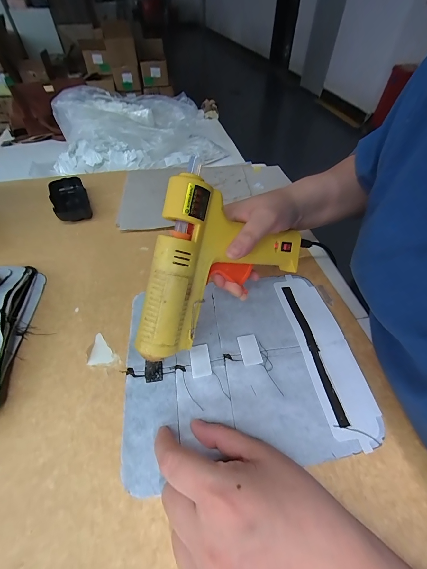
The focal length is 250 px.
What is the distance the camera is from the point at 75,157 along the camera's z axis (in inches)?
22.80

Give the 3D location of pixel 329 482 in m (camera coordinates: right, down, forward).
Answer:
(0.089, 0.153, 0.193)

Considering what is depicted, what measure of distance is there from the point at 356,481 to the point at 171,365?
0.580 feet

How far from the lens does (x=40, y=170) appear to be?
2.121 ft

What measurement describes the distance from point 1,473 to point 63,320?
0.142 m

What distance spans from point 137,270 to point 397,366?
1.002ft

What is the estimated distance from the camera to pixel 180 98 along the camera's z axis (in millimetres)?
675

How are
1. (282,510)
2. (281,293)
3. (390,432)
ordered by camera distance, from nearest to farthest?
(282,510)
(390,432)
(281,293)

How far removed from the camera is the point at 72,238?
375 mm

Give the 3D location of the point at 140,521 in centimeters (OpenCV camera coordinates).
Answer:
(-5.1, 16.8, 17.7)

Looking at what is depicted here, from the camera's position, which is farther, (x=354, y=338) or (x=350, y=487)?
(x=354, y=338)

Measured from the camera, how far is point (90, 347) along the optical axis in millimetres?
260

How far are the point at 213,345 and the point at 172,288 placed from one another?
0.084 meters

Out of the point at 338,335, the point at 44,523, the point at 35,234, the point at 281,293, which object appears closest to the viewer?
the point at 44,523

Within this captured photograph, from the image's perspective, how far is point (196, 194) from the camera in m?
0.208

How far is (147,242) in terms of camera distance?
1.224 ft

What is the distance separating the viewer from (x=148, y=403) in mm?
229

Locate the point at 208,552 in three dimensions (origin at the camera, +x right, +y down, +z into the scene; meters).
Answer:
(-0.003, 0.145, 0.135)

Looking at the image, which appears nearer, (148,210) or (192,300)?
(192,300)

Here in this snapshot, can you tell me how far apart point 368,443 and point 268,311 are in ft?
0.477

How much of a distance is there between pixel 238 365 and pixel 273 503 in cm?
11.2

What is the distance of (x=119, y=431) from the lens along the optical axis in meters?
0.214

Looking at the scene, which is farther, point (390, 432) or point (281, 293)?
point (281, 293)
